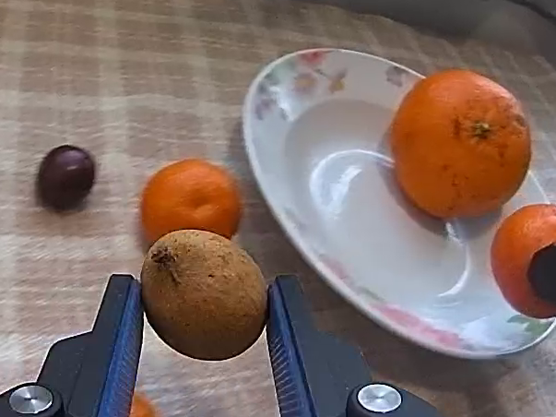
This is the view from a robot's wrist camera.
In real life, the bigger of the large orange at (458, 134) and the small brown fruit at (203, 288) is the large orange.
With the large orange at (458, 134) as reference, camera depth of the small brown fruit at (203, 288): closer.
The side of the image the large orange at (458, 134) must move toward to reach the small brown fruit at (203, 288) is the left.
